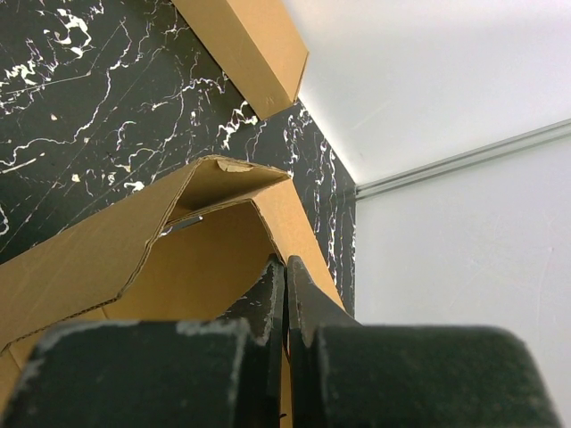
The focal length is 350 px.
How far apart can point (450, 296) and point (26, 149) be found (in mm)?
639

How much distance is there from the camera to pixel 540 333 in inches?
20.49

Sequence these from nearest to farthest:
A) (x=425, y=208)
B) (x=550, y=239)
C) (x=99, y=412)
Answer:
1. (x=99, y=412)
2. (x=550, y=239)
3. (x=425, y=208)

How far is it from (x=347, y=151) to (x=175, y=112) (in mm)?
508

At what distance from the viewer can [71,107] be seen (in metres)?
0.279

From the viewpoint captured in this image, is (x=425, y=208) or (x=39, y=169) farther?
(x=425, y=208)

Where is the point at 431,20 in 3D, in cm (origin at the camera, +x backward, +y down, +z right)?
(-58.0, -33.2, 23.9)

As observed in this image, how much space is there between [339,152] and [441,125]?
8.73 inches

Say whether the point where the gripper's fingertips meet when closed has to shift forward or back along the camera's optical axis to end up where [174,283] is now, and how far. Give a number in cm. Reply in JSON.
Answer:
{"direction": "forward", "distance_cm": 5.8}

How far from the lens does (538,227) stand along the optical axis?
616 millimetres

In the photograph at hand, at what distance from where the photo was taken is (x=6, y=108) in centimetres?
23.9

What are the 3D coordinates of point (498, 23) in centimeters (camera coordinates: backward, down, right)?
(-57.2, -32.2, 34.6)

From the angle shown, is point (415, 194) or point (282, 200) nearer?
point (282, 200)

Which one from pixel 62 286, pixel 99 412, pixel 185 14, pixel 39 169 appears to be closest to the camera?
pixel 99 412

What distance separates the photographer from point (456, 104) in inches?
27.39

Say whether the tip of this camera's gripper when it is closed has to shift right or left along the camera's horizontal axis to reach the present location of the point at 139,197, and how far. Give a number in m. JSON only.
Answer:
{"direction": "left", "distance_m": 0.052}

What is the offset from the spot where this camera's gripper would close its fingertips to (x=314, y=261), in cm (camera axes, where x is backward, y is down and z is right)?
(-1.7, 0.1, 1.4)

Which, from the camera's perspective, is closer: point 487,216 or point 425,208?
point 487,216

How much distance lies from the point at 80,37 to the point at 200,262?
0.249 m

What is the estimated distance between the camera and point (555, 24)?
565 millimetres

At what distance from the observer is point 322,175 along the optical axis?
26.96 inches

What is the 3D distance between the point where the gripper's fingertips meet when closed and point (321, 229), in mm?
474

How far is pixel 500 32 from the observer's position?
582 mm

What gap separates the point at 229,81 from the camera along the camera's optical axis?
1.605 feet

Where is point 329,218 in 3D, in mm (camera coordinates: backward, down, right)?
(-660, 0, 76)

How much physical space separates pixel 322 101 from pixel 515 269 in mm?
479
